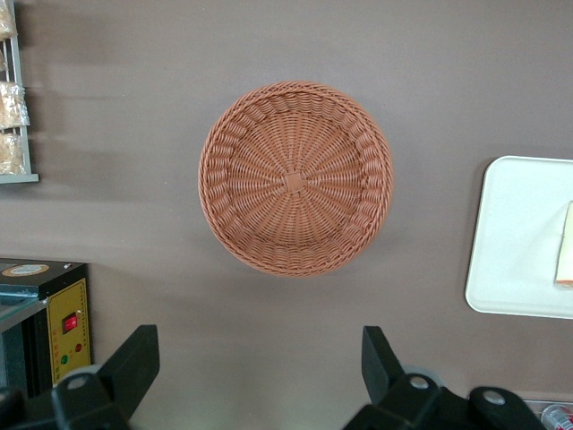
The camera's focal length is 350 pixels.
From the surface at (106, 368), how far is the surface at (556, 384)?
Options: 8 inches | 16 inches | 30 inches
-> 30 inches
From the surface at (243, 116), how far is the surface at (283, 18)?
Options: 7 inches | 9 inches | 5 inches
-> 7 inches
From the surface at (226, 300), how far is the surface at (475, 43)?
Options: 84 inches | 23 inches | 54 inches | 35 inches
-> 23 inches
What depth would a depth sensor at the camera report for the surface at (226, 300)?
Options: 35 inches | 24 inches
-> 24 inches
the depth at the surface at (443, 113)?
Options: 22 inches | 14 inches | 6 inches | 9 inches
-> 22 inches
